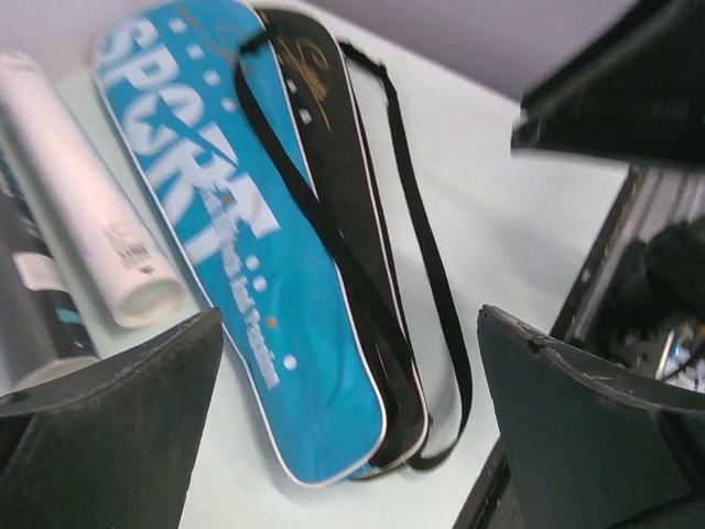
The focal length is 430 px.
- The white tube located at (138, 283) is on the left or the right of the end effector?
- Left, judging by the image.
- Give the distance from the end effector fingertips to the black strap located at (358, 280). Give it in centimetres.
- 23.6 centimetres away.
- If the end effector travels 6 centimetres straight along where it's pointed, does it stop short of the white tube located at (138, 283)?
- yep
